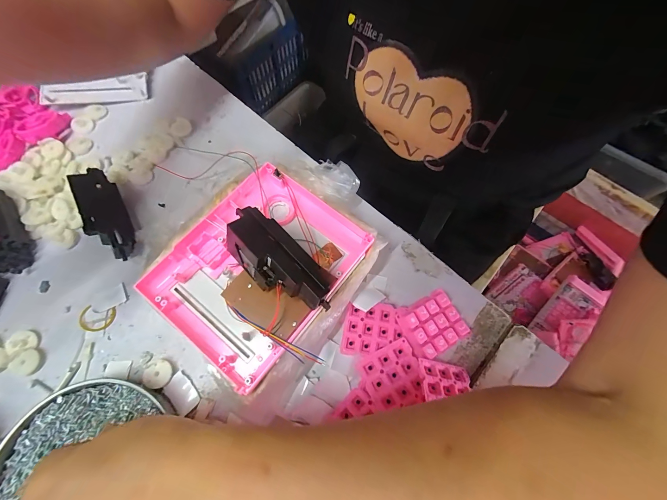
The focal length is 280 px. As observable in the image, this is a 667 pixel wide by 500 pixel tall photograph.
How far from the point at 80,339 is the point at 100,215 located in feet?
0.388

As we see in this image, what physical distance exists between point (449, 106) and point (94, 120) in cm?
41.2

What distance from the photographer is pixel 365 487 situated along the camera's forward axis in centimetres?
12.8

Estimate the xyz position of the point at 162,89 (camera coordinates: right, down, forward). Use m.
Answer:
(-0.225, -0.211, 0.370)

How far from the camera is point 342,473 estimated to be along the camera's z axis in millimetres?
134

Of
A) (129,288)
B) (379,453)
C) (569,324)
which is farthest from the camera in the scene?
(569,324)

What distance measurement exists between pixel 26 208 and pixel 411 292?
412mm

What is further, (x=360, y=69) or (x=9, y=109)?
(x=9, y=109)

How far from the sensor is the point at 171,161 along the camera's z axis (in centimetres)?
33.0

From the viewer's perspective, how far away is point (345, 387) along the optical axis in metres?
0.245

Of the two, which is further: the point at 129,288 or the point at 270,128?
the point at 270,128

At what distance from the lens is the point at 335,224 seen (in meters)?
0.270

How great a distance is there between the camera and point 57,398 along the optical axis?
222 millimetres

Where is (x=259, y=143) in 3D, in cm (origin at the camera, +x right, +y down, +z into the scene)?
(-9.1, -13.1, 34.6)

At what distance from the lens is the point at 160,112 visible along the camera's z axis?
0.353 m

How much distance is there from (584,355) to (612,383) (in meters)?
0.029

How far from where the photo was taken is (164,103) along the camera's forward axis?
35.9cm

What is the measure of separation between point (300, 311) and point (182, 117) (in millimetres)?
287

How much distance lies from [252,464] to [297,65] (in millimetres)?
1126

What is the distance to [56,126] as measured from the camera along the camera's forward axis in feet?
1.088

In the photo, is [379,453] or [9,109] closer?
[379,453]

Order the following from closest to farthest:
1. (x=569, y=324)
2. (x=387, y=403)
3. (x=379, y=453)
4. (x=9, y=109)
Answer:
(x=379, y=453) → (x=387, y=403) → (x=9, y=109) → (x=569, y=324)

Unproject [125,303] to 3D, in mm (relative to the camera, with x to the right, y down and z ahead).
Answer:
(-201, 52, 272)
